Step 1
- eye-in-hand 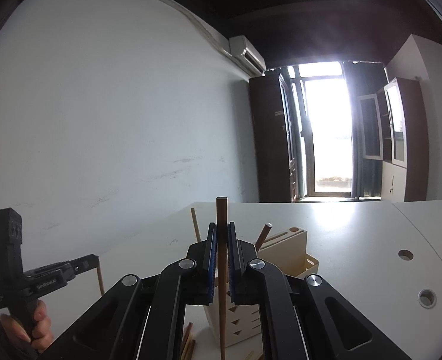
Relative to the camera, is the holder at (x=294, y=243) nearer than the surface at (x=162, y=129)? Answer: Yes.
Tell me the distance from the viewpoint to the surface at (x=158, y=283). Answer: 0.06 meters.
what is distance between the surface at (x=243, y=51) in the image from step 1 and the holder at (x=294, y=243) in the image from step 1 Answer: 2.19 meters.
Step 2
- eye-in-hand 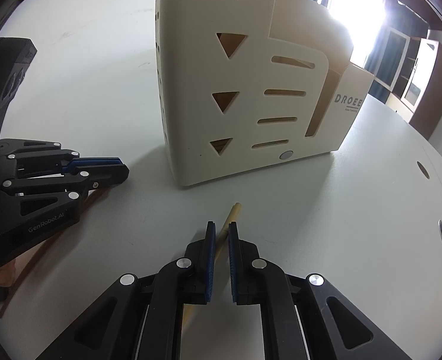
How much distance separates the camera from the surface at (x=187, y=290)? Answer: 0.07 meters.
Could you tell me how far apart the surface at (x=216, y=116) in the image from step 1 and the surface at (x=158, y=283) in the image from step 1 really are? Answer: 1.62 meters.
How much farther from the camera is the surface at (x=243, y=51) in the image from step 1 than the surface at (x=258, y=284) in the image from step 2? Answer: 1.68 meters.
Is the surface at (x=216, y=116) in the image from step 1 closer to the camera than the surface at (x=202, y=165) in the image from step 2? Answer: No.
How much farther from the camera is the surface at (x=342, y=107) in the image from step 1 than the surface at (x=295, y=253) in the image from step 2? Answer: 2.32 meters.
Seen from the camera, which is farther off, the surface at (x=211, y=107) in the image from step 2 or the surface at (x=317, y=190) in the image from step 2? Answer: The surface at (x=317, y=190) in the image from step 2.
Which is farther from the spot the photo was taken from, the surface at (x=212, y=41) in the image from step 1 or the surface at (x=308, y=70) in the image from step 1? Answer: The surface at (x=308, y=70) in the image from step 1.
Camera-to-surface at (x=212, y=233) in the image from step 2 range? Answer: 0.11 meters.
